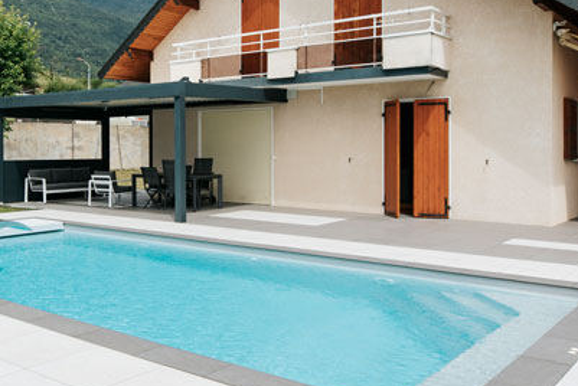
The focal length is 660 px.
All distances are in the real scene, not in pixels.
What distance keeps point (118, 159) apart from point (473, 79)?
12223 millimetres

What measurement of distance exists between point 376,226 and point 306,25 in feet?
16.0

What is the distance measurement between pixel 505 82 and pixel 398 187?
276 centimetres

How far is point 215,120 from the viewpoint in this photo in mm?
16204

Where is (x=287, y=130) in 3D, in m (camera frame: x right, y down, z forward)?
(-0.11, -1.47, 15.17)

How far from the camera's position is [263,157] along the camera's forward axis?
15573mm

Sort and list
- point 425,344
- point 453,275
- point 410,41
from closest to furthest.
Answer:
point 425,344, point 453,275, point 410,41

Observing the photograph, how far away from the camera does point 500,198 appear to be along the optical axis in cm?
1285

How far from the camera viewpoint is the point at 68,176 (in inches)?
641

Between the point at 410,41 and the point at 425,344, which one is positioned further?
the point at 410,41

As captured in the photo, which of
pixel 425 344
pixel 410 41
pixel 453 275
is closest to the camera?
pixel 425 344

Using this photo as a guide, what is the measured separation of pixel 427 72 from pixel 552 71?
2.04 metres

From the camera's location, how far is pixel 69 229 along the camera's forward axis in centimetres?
1210

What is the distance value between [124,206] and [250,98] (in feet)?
13.1

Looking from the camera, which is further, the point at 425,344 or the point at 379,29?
the point at 379,29

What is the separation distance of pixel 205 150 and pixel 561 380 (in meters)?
12.5

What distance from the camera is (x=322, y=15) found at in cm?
1439

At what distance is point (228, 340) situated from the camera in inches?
243

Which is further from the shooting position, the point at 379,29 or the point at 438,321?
the point at 379,29

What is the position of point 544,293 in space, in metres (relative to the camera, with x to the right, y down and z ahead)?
(2.66, 1.04, 7.75)

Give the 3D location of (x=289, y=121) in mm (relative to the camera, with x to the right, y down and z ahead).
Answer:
(-72, -1660, 15122)

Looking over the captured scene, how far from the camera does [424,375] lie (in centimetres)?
543

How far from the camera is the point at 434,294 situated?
25.8 feet
